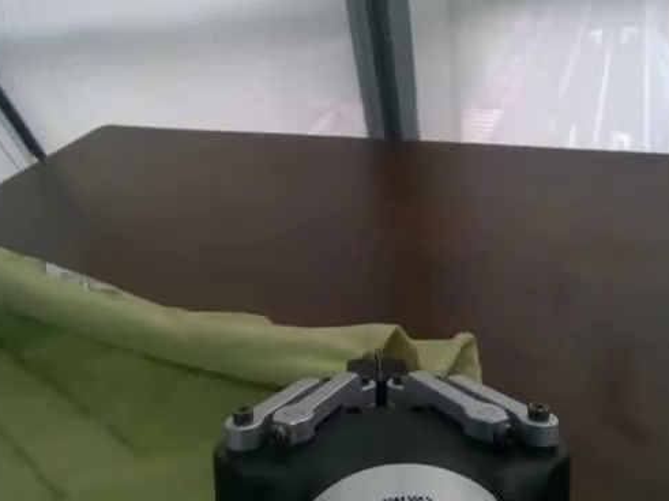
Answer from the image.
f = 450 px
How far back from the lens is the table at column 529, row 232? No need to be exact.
about 397 millimeters
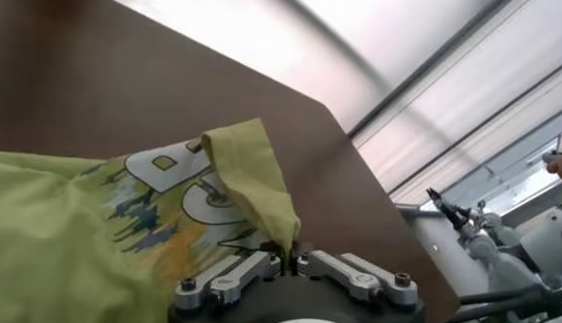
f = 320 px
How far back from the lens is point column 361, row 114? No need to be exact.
about 1483 millimeters
